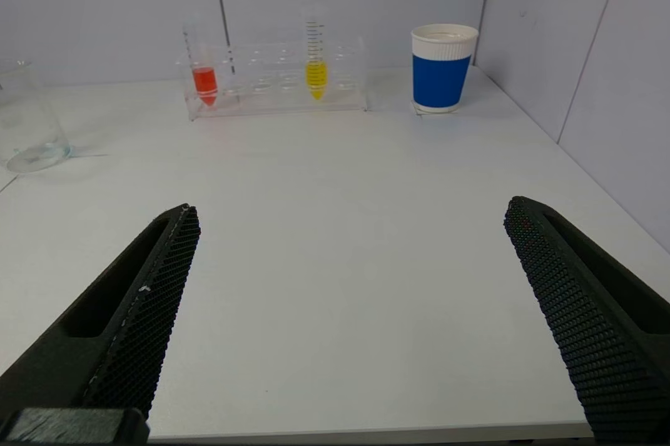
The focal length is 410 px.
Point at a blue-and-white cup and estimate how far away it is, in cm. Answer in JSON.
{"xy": [444, 41], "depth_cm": 45.7}
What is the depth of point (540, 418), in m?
0.213
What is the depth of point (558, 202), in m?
0.365
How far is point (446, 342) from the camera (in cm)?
25.4
